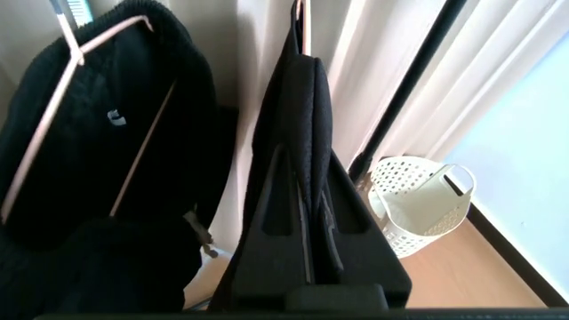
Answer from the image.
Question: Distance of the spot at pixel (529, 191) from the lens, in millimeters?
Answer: 1223 mm

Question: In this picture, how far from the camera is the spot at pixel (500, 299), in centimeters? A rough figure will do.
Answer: 127 cm

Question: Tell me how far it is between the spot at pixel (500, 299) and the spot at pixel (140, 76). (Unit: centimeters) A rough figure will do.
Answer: 164 cm

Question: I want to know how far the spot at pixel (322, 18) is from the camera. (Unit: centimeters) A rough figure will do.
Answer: 52 cm

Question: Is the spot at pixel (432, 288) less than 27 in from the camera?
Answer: No

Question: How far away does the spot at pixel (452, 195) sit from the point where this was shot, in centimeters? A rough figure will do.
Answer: 126 cm

